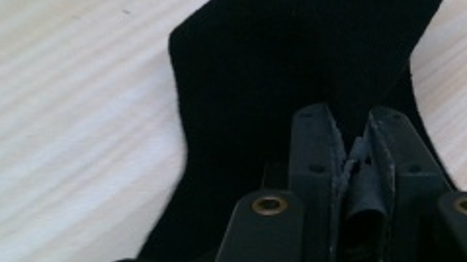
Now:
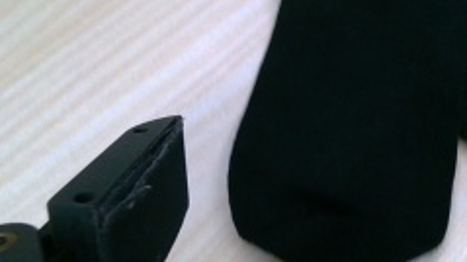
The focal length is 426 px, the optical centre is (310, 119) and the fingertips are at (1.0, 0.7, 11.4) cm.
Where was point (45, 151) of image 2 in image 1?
out of view
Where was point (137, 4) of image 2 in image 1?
[15, 68]
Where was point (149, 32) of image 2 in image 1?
[23, 105]
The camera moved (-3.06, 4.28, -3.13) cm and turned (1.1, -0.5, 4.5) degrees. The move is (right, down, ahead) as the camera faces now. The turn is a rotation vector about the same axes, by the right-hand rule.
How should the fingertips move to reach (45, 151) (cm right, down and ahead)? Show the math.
Match in image 1: out of view, so can't triangulate
Estimated depth ≈ 15.7 cm
Right of the camera = (x − centre x) × depth ÷ focal length = (45 − 310) × 15.7 ÷ 426 = -9.8 cm
Down from the camera = (y − centre y) × depth ÷ focal length = (151 − 119) × 15.7 ÷ 426 = 1.2 cm
From the fingertips = (right, down, depth) − fingertips = (-9.8, 1.2, 15.7) − (1.0, 0.7, 11.4) = (-10.8, 0.5, 4.3) cm
Between the fingers? no
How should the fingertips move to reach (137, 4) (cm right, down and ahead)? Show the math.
Match in image 1: (15, 68)
Lens distortion: small
With the camera's turn undone = (15, 68) rotated by (-1.1, 0.5, -4.5) degrees = (18, 100)
Disparity in x = 18 − 137 = -119 px
Pixels from centre = 18 − 310 = -292 px
Depth = (focal length × move right − pixels from centre × move ahead) ÷ disparity = (426 × (-3.06) − (-292) × (-3.13)) ÷ (-119) = (-1303.56 − 913.96) ÷ (-119) = -2217.52 ÷ (-119) = 18.6 cm
Right of the camera = (x − centre x) × depth ÷ focal length = (137 − 310) × 18.6 ÷ 426 = -7.6 cm
Down from the camera = (y − centre y) × depth ÷ focal length = (4 − 119) × 18.6 ÷ 426 = -5.0 cm
From the fingertips = (right, down, depth) − fingertips = (-7.6, -5.0, 18.6) − (1.0, 0.7, 11.4) = (-8.6, -5.7, 7.2) cm
Between the fingers? no
